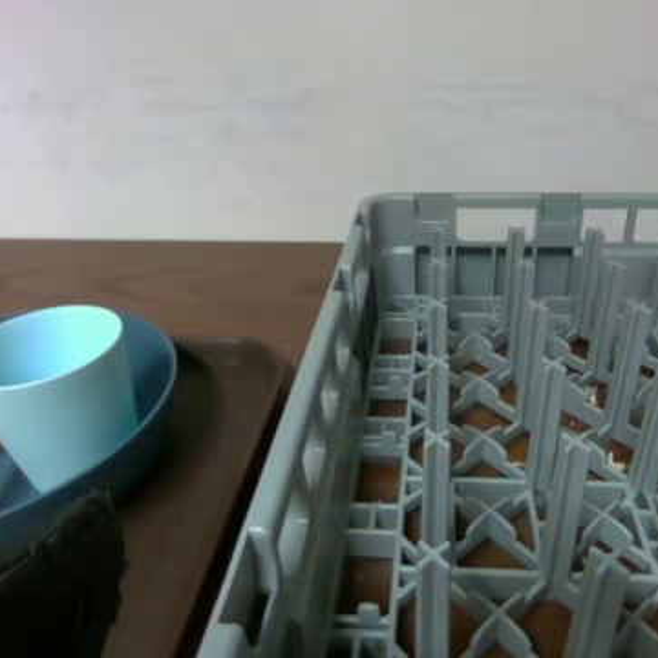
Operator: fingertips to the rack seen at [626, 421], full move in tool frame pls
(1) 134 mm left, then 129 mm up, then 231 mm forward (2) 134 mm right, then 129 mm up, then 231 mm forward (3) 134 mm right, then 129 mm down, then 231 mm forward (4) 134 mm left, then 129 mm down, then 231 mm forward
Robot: 3
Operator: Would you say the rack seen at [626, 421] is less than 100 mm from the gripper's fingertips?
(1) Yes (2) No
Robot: 2
